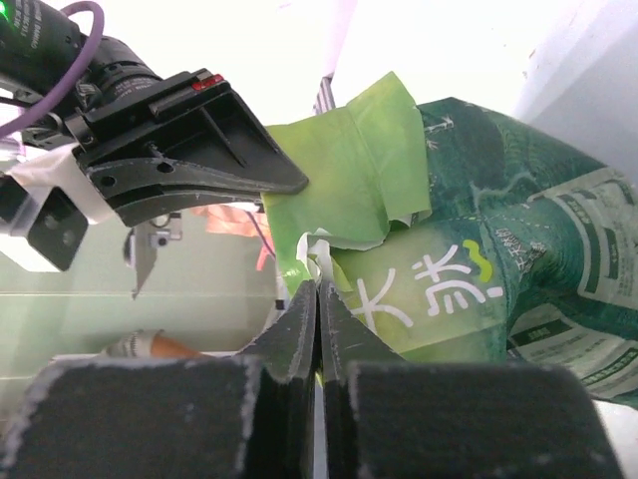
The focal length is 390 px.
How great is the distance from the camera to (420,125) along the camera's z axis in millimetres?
202

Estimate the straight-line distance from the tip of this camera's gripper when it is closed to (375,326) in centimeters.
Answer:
2.9

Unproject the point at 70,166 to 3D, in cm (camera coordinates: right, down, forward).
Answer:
(-15.4, -4.6, 23.4)

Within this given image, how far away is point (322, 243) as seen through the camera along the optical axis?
15.6 centimetres

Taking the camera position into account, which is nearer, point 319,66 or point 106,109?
point 106,109

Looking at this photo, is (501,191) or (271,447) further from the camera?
(501,191)

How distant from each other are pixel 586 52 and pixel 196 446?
0.33 metres

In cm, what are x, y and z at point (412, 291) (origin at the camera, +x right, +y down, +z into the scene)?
(3.7, 2.1, 16.2)

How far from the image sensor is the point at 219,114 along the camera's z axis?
0.23m

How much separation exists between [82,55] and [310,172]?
0.16 m

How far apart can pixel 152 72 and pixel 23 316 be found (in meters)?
1.76

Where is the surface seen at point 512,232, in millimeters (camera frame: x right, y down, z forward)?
(81, -4, 166)

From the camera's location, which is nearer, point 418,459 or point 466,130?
point 418,459

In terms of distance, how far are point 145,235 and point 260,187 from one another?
72.0 cm

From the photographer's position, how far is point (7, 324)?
1554 mm

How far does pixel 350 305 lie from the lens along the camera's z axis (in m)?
0.17

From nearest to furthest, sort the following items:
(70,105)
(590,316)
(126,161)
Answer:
1. (590,316)
2. (126,161)
3. (70,105)

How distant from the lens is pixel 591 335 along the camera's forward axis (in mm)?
170

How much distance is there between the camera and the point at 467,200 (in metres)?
0.18

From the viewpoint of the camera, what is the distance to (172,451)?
0.097 feet

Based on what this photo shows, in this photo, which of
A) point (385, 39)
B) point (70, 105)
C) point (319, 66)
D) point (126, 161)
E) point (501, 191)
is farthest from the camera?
point (319, 66)

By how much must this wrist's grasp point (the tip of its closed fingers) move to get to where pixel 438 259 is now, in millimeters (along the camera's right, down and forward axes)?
(50, -9, 18)

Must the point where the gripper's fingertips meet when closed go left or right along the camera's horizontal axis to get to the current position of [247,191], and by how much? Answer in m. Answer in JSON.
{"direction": "left", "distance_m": 0.042}

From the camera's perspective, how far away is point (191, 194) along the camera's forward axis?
239mm

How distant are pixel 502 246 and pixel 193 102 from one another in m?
0.18

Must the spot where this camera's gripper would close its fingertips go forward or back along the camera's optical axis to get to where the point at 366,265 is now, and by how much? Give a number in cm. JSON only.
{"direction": "forward", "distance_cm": 2.7}

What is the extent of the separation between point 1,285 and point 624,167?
6.644ft
